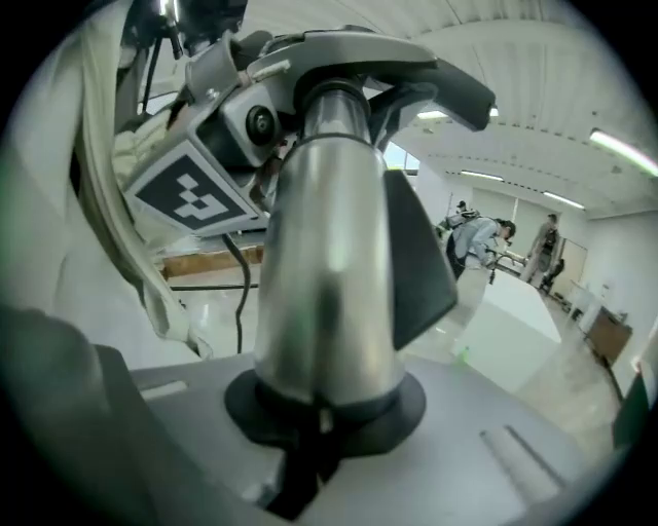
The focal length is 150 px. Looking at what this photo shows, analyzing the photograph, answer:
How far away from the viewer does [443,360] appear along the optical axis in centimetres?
95.8

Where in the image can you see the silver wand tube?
(327, 257)

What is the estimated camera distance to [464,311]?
1.555 meters

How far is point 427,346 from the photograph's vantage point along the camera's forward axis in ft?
3.603

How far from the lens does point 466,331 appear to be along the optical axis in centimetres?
91.1

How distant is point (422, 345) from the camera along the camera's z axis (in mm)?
1112

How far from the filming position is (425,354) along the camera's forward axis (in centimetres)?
102.1
